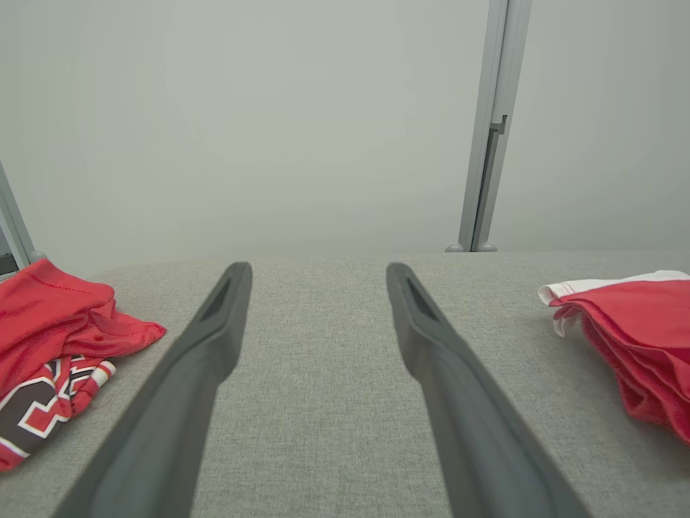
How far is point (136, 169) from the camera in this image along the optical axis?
0.686m

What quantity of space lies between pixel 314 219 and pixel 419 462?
0.575 meters

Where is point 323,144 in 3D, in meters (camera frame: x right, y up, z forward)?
(-0.041, 0.219, 0.665)

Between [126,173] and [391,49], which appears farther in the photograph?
[126,173]

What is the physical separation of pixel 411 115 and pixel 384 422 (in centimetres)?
56.1

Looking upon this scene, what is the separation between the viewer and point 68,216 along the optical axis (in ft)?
2.406

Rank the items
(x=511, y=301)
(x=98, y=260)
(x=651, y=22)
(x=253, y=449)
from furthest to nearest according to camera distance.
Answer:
(x=98, y=260) > (x=651, y=22) > (x=511, y=301) > (x=253, y=449)

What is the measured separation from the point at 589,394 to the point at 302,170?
1.883 ft

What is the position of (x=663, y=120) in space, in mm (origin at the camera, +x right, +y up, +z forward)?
(592, 258, 647)

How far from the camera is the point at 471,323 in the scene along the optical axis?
318 millimetres

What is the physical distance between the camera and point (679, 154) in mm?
677

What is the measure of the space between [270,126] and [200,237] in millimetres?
291

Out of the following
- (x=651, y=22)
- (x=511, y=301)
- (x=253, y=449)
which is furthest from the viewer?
(x=651, y=22)

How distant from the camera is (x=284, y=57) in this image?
0.596 m

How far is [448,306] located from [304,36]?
51.6 centimetres

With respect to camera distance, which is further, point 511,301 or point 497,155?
point 497,155

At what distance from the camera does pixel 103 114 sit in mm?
634

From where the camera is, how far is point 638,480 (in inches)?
7.79

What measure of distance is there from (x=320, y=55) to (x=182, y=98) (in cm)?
26.7

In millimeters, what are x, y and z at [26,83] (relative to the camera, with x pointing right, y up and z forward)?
(-601, 333, 604)

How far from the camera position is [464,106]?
636 mm

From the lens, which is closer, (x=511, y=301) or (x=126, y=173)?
(x=511, y=301)

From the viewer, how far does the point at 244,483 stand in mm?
200
